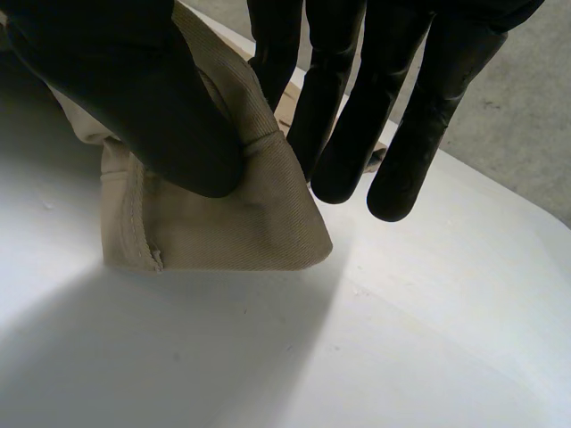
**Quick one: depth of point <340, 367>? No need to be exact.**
about 0.16 m

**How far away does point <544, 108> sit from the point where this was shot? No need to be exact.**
about 0.59 m

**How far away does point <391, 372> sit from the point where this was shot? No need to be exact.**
about 0.17 m

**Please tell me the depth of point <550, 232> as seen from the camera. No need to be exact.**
about 0.53 m

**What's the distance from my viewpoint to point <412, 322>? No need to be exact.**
about 0.20 m

